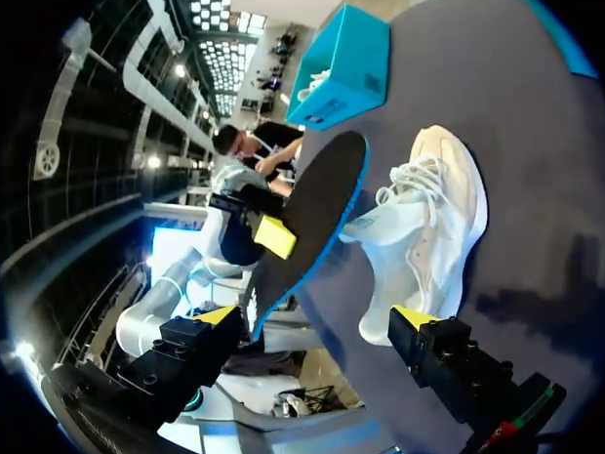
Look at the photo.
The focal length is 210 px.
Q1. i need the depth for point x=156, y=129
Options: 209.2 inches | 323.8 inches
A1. 209.2 inches

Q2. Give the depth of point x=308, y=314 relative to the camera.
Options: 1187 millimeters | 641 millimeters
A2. 641 millimeters

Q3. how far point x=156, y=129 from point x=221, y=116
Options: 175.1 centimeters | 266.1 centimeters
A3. 266.1 centimeters

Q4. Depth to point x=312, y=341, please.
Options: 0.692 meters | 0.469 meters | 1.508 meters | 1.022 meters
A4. 1.508 meters

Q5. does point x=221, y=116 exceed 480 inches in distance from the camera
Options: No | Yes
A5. No

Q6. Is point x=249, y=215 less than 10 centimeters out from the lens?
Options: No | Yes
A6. No

